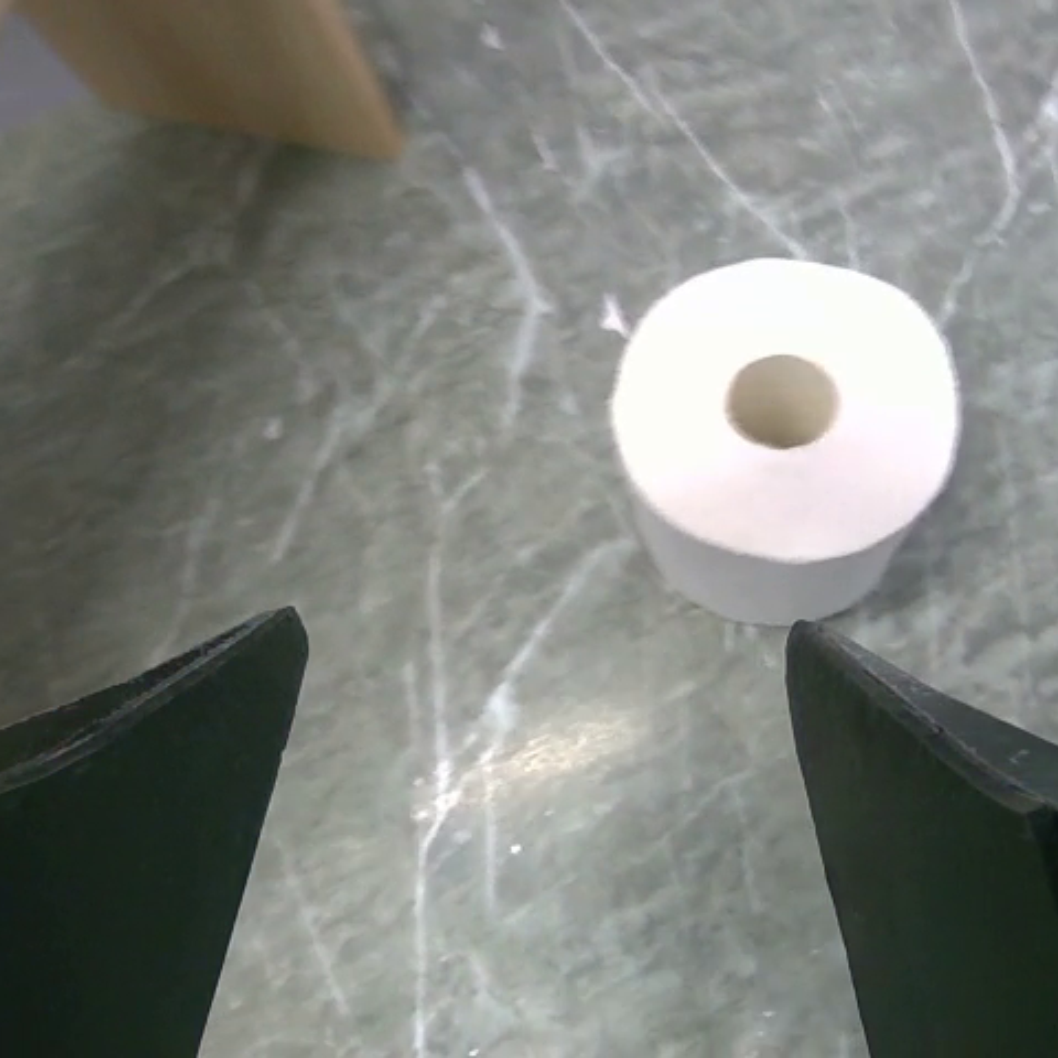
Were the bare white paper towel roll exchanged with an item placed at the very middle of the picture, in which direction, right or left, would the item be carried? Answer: right
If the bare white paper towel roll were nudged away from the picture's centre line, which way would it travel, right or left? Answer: right
